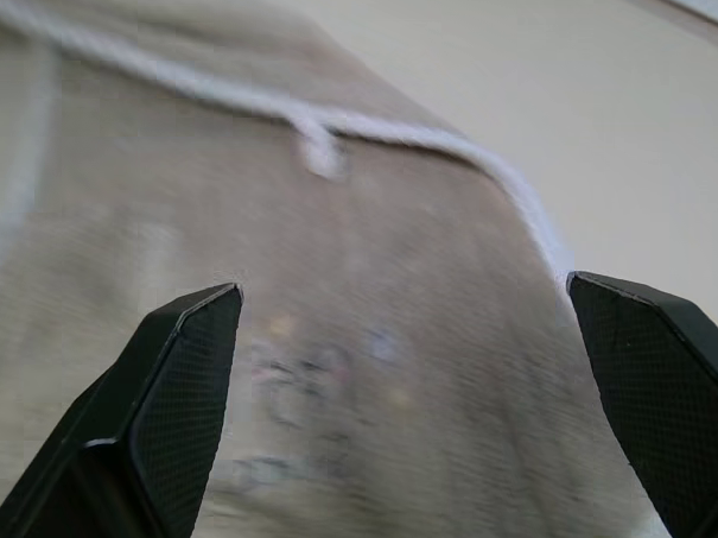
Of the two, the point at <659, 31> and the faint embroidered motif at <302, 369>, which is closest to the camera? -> The faint embroidered motif at <302, 369>
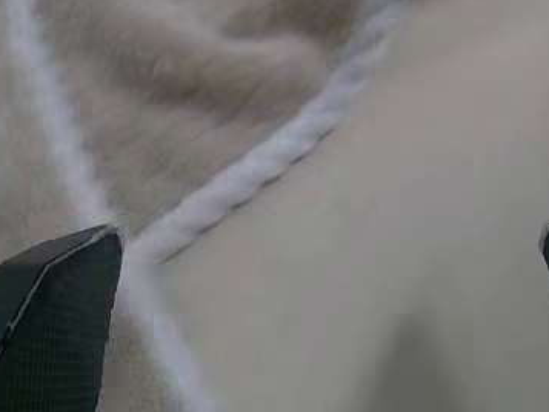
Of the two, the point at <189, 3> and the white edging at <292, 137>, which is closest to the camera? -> The white edging at <292, 137>
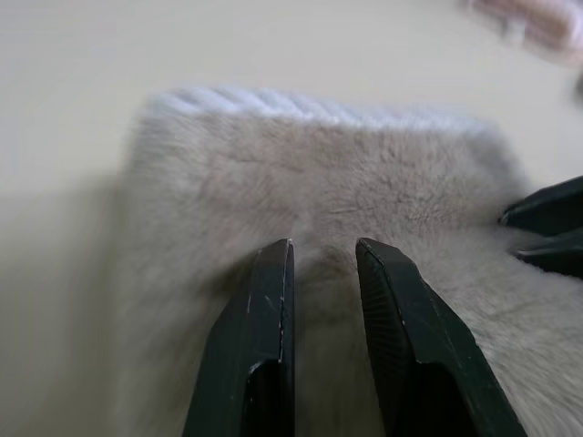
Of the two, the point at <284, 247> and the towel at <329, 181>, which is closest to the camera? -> The point at <284, 247>
